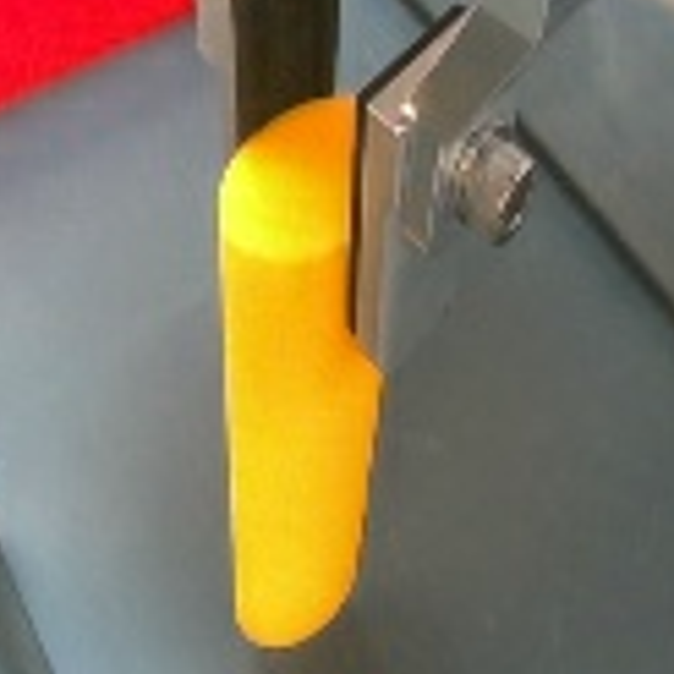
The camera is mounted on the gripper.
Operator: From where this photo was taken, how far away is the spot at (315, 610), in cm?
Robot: approximately 20.4 cm
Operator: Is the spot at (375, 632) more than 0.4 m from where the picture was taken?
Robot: nope
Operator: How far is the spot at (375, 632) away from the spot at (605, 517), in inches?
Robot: approximately 2.9 in
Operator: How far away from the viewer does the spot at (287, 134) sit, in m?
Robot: approximately 0.152 m
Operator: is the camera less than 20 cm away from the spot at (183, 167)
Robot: nope
